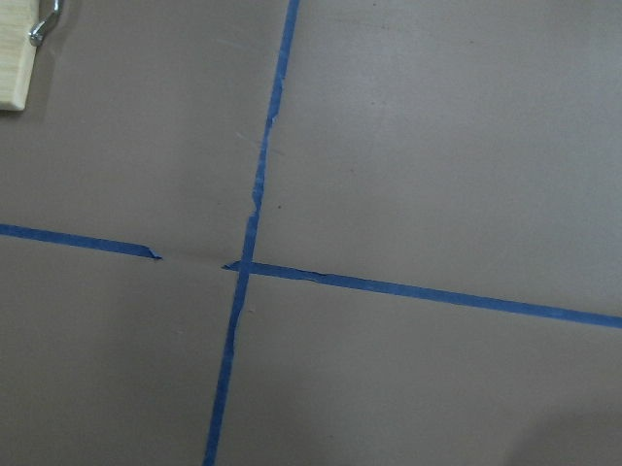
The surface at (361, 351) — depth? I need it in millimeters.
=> About 392 millimeters.
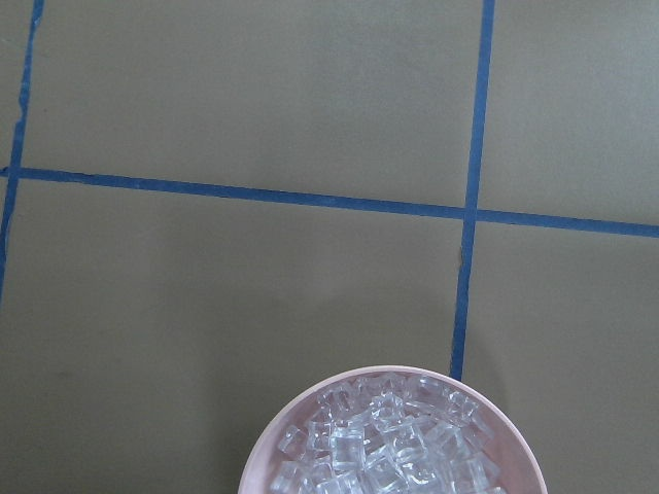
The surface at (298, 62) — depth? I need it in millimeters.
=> About 420 millimeters.
